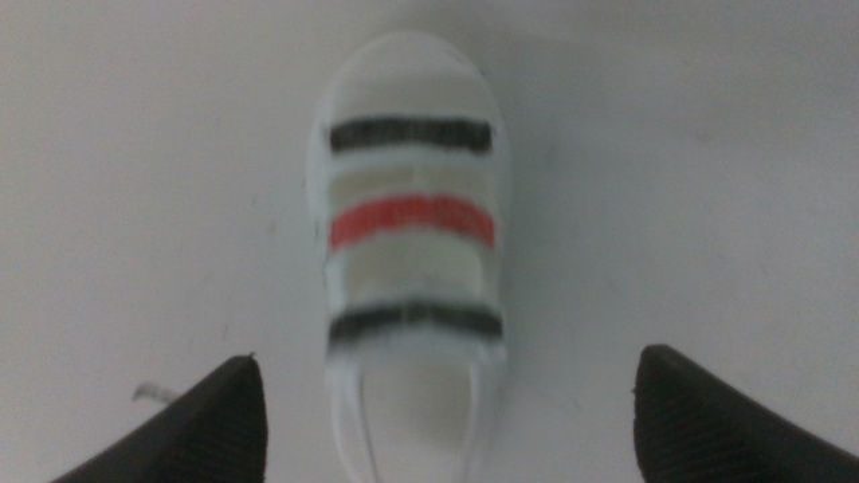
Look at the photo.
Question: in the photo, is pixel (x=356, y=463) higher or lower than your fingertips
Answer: lower

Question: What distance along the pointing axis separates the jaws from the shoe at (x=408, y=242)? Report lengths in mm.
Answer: 38

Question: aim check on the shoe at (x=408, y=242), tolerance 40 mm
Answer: yes

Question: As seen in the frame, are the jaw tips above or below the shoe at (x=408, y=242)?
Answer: below

